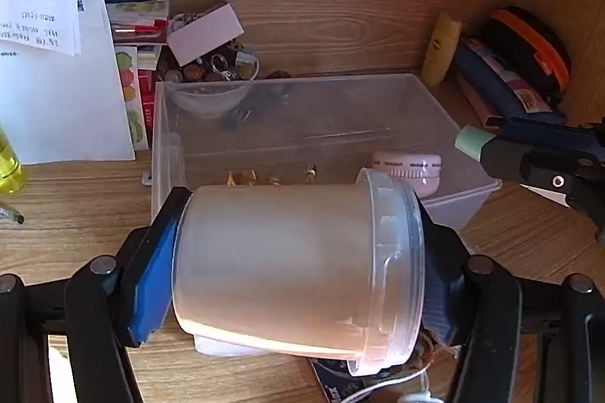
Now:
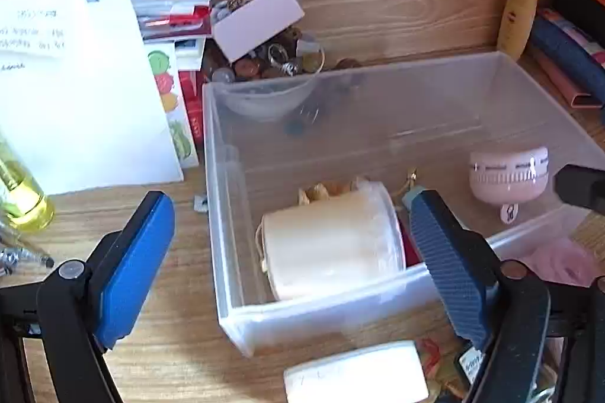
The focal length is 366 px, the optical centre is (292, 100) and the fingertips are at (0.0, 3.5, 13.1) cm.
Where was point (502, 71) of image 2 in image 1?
[411, 90]
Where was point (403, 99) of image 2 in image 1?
[321, 108]
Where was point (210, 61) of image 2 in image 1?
[164, 64]
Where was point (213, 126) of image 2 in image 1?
[161, 117]
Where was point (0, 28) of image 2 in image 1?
[5, 23]
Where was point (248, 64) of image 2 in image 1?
[194, 68]
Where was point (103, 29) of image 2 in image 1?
[87, 34]
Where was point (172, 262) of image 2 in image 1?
[121, 223]
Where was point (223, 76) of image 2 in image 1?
[173, 76]
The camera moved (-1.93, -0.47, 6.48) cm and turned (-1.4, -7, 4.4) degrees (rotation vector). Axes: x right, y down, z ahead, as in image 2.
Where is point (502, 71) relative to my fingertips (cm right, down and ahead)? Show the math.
In image 1: (411, 90)
Lens distortion: too large to triangulate
Estimated depth ≈ 28.6 cm
Right of the camera ≈ 18.6 cm
Down from the camera ≈ -2.6 cm
Offset = (right, down, depth) − fingertips = (18.6, -2.6, 28.6) − (0.0, 3.5, 13.1) = (18.6, -6.1, 15.5) cm
Is that point where the fingertips would close? no
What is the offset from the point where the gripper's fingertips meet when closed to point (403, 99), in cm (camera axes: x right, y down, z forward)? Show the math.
In image 1: (321, 108)
Lens distortion: too large to triangulate
Estimated depth ≈ 29.1 cm
Right of the camera ≈ 9.1 cm
Down from the camera ≈ 0.0 cm
Offset = (right, down, depth) − fingertips = (9.1, 0.0, 29.1) − (0.0, 3.5, 13.1) = (9.1, -3.5, 16.0) cm
Is that point where the fingertips would close? no
